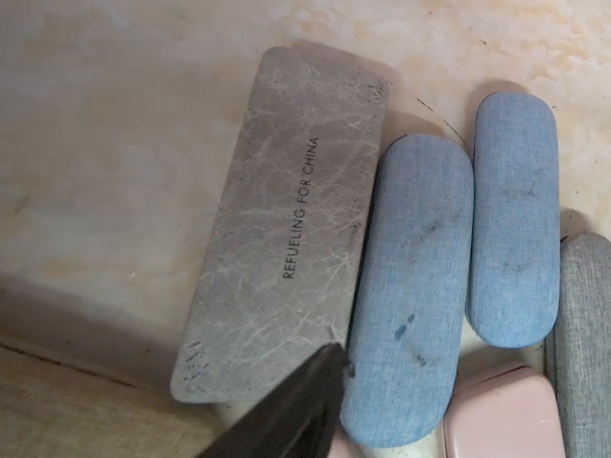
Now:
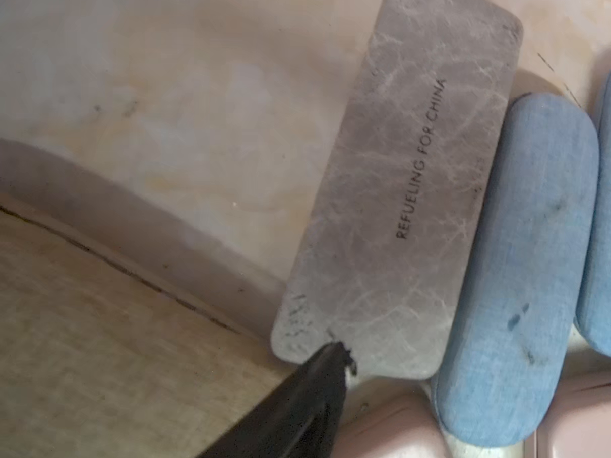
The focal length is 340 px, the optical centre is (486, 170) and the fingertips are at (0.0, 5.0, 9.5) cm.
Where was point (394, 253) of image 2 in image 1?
[282, 292]
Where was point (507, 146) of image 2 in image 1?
[383, 184]
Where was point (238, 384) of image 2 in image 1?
[140, 431]
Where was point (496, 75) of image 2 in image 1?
[366, 127]
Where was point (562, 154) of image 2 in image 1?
[433, 183]
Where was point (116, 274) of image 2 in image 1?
[13, 356]
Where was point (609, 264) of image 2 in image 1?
[488, 268]
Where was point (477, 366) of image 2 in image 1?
[370, 375]
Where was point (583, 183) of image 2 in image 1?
[457, 204]
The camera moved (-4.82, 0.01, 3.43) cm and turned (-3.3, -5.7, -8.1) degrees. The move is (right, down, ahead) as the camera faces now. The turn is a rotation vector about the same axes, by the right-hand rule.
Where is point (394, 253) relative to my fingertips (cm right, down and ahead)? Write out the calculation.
Match in image 1: (282, 292)
Lens distortion: small
Without the rotation = (282, 292) rotated by (3.3, 5.7, 8.1) degrees = (316, 239)
Disparity in x = 316 − 394 = -78 px
Pixels from centre = 316 − 486 = -170 px
Depth = (focal length × move right − pixels from centre × move ahead) ÷ disparity = (340 × (-4.82) − (-170) × 3.43) ÷ (-78) = (-1638.8 − (-583.1)) ÷ (-78) = -1055.7 ÷ (-78) = 13.5 cm
Right of the camera ≈ -3.7 cm
Down from the camera ≈ 3.1 cm
From the fingertips = (right, down, depth) − fingertips = (-3.7, 3.1, 13.5) − (0.0, 5.0, 9.5) = (-3.7, -1.9, 4.0) cm
Between the fingers? no
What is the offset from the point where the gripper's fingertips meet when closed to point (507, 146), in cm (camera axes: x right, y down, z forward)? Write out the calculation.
Match in image 1: (383, 184)
Lens distortion: small
Without the rotation = (383, 184) rotated by (3.3, 5.7, 8.1) degrees = (419, 152)
Disparity in x = 419 − 507 = -88 px
Pixels from centre = 419 − 486 = -67 px
Depth = (focal length × move right − pixels from centre × move ahead) ÷ disparity = (340 × (-4.82) − (-67) × 3.43) ÷ (-88) = (-1638.8 − (-229.81)) ÷ (-88) = -1408.99 ÷ (-88) = 16.0 cm
Right of the camera = (x − centre x) × depth ÷ focal length = (507 − 486) × 16.0 ÷ 340 = 1.0 cm
Down from the camera = (y − centre y) × depth ÷ focal length = (146 − 170) × 16.0 ÷ 340 = -1.1 cm
From the fingertips = (right, down, depth) − fingertips = (1.0, -1.1, 16.0) − (0.0, 5.0, 9.5) = (1.0, -6.1, 6.5) cm
Between the fingers? no
